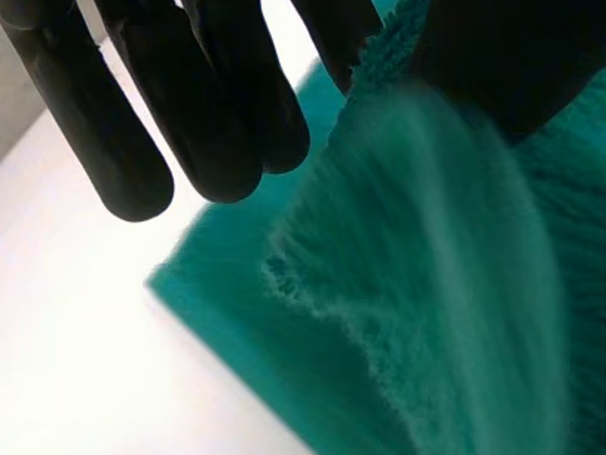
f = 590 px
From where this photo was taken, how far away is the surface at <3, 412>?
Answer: 33.8 centimeters
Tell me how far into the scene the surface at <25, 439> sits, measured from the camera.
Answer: 31.1 centimeters
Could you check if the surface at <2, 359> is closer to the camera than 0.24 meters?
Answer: No
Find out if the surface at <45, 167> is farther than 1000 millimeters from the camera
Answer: No
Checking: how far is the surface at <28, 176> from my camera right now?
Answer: 53.3 centimeters
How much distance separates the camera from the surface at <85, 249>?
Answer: 38.0 centimeters
